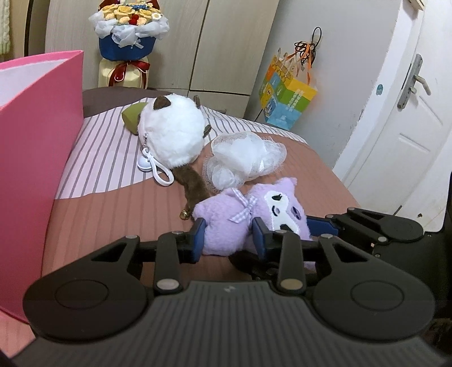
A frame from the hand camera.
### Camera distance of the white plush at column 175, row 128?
roughly 20.0 centimeters

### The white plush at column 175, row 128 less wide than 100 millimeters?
yep

